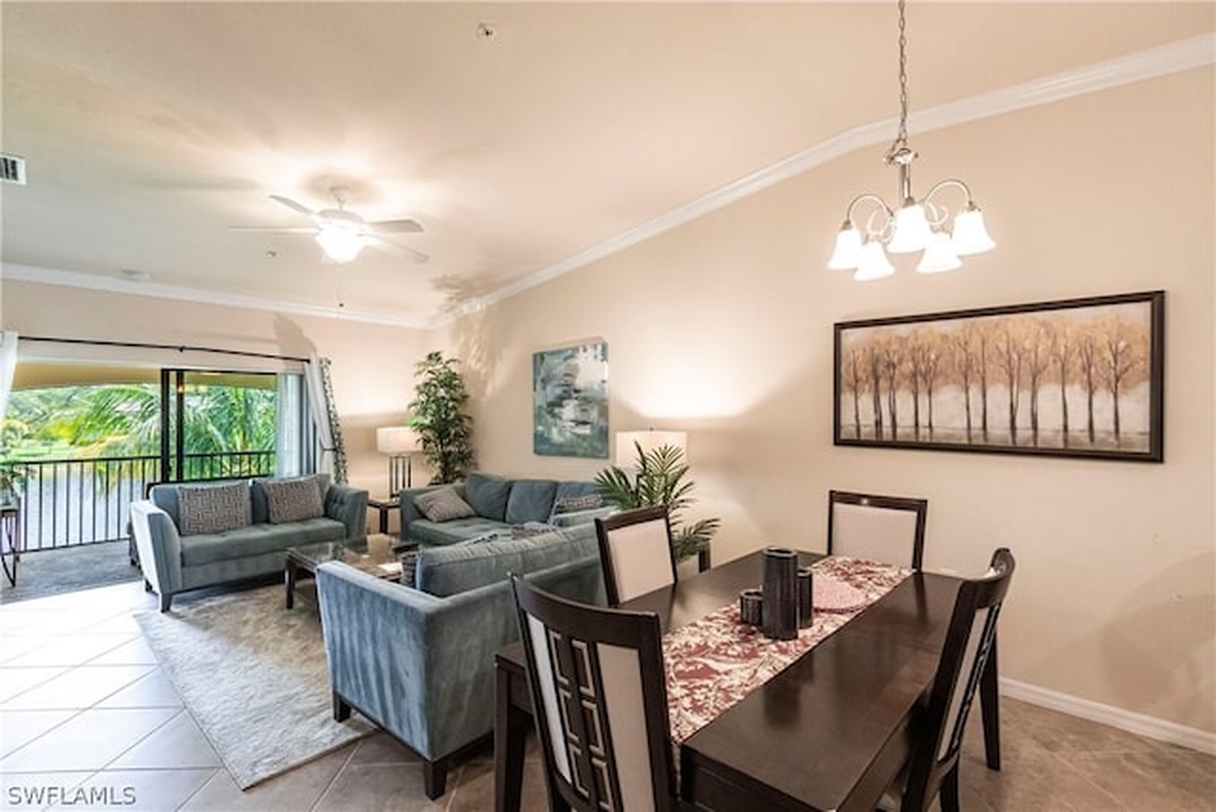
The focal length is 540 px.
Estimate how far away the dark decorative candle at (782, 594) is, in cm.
164.4
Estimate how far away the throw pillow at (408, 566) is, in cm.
261.8
